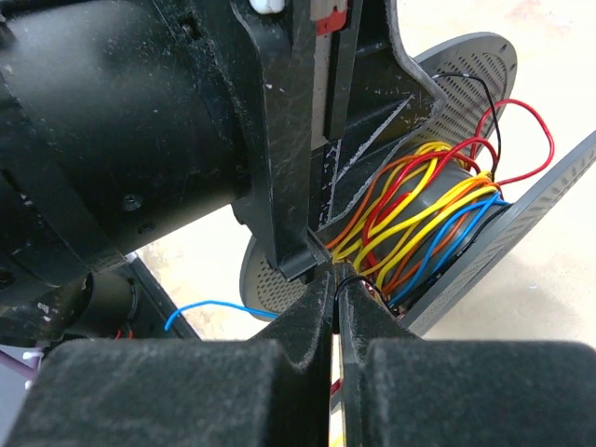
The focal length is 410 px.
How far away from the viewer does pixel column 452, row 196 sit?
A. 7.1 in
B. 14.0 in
A. 7.1 in
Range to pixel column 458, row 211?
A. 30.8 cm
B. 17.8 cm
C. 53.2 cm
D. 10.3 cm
B. 17.8 cm
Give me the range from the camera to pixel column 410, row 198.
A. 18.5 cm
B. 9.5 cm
A. 18.5 cm
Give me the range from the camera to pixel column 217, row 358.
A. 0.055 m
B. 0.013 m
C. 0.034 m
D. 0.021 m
C. 0.034 m
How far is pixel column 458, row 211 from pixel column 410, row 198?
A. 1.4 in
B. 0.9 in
B. 0.9 in
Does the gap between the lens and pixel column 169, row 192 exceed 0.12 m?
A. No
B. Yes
A. No
